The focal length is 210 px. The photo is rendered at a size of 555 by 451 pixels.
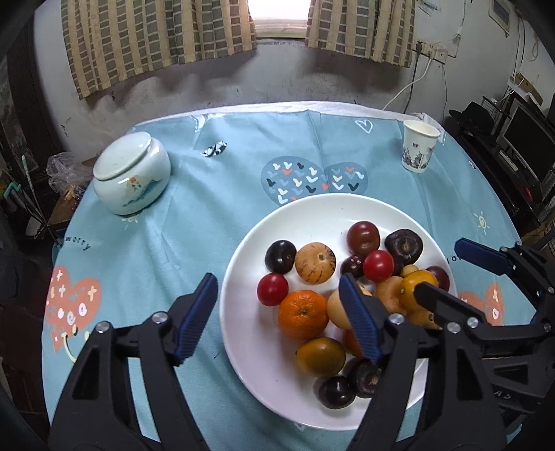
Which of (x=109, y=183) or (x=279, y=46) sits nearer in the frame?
(x=109, y=183)

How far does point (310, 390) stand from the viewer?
147 millimetres

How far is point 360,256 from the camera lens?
0.676 ft

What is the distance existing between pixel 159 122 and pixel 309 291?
51.7cm

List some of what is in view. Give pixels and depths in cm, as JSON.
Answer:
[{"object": "lid", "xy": [122, 155], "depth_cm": 23.4}, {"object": "striped pale melon", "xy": [315, 263], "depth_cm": 19.3}, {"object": "small crumpled wrapper", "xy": [213, 149], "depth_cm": 35.3}, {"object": "tangerine", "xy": [302, 314], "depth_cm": 16.1}, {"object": "paper cup", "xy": [418, 146], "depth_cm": 29.1}, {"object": "white plate", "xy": [312, 215], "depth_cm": 24.7}]

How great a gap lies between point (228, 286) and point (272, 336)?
64 mm

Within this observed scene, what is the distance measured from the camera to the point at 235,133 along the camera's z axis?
0.383 meters

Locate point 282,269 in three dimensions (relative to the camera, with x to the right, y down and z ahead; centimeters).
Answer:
(0.4, 4.7, 20.1)

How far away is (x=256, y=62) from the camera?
0.716m

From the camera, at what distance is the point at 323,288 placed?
21.1 cm

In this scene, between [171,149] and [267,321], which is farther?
[171,149]

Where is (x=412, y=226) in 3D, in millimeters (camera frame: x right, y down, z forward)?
(168, 8, 226)

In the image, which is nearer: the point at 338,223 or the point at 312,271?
the point at 312,271

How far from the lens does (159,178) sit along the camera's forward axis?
274mm

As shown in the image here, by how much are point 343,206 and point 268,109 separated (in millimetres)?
316

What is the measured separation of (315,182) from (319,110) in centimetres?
23.3

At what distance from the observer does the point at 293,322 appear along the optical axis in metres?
0.160

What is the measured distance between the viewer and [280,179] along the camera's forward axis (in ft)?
1.036
